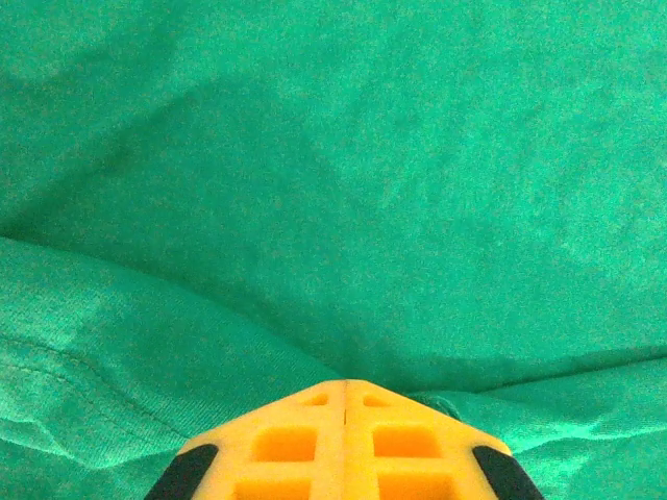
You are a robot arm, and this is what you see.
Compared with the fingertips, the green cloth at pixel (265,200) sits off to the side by 2.5 centimetres to the left.
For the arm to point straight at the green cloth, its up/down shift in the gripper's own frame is 3.1 centimetres up.
